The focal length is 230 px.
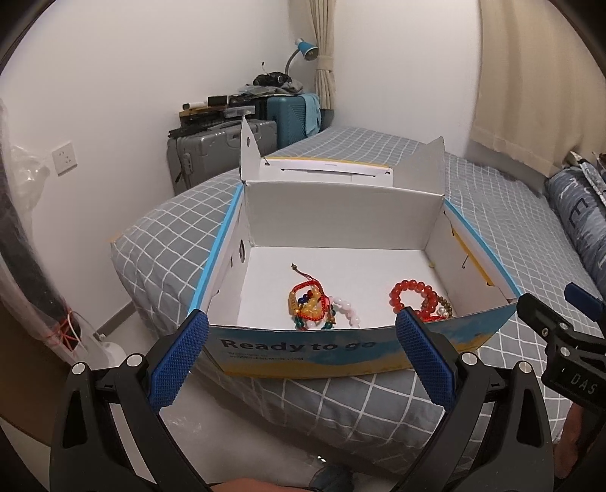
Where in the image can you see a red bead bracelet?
[413, 293]

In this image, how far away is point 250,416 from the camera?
24.44 inches

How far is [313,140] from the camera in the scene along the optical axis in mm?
1045

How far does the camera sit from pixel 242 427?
1.923 feet

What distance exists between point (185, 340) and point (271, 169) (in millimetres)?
508

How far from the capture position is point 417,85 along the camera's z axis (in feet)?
3.016

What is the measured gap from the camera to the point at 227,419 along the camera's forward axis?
602mm

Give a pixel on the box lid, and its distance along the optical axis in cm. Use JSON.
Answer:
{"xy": [326, 170], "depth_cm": 54.4}

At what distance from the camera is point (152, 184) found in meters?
0.775

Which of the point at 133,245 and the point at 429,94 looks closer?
the point at 133,245

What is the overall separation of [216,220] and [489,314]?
0.467 m

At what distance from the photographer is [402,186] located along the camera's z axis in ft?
1.651

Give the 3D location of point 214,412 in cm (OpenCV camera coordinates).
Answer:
(-29.8, 56.9, 61.9)

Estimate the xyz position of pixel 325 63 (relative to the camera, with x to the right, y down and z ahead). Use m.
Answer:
(0.137, -1.035, 0.994)

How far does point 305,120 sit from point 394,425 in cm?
125.8

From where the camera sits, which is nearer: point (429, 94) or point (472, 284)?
point (472, 284)

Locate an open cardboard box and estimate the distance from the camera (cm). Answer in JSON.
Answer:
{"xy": [303, 352], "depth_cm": 17.3}

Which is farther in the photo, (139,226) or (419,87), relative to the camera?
(419,87)

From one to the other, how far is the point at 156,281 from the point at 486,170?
1.434 metres

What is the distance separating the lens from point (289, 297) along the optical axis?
301 millimetres

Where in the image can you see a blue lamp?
(305, 47)
